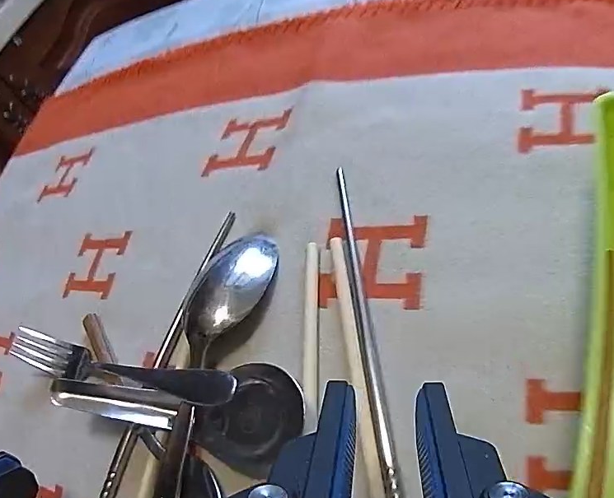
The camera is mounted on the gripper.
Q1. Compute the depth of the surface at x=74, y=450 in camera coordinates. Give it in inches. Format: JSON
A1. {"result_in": 9.0}

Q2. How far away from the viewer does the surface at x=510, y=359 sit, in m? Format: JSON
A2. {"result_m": 0.171}

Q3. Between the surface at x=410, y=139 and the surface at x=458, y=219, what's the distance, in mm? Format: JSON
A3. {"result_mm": 57}

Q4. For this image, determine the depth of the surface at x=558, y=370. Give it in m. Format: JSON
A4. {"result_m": 0.161}

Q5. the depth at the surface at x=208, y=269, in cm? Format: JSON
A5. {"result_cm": 24.2}

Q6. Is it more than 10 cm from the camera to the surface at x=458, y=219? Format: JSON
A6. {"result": true}

